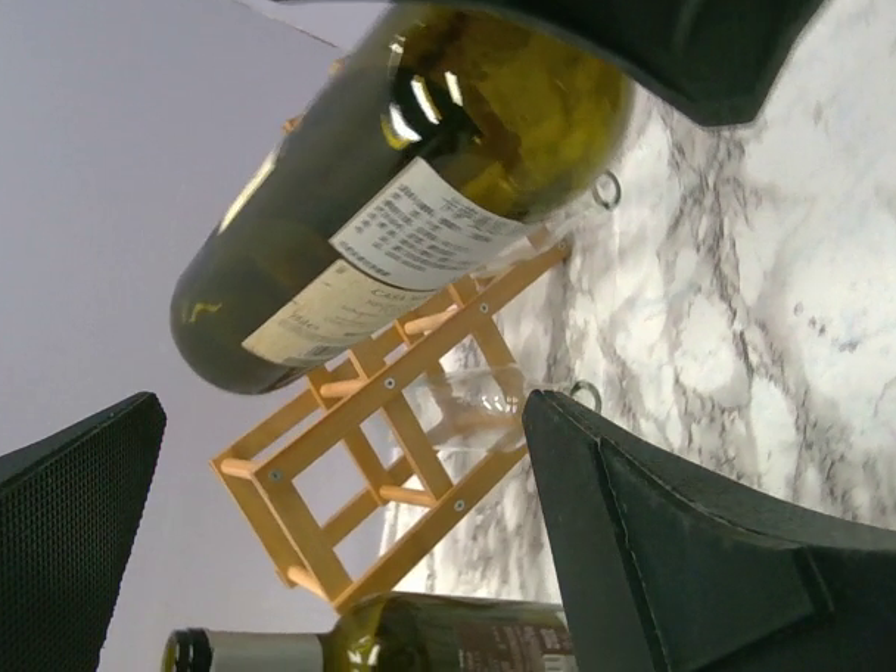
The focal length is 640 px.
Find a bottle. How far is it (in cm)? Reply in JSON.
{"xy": [457, 133], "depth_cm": 15.3}
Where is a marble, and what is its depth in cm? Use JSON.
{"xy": [765, 304], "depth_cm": 38.4}
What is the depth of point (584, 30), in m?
0.124
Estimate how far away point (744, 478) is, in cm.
36.9
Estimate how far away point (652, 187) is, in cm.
48.8
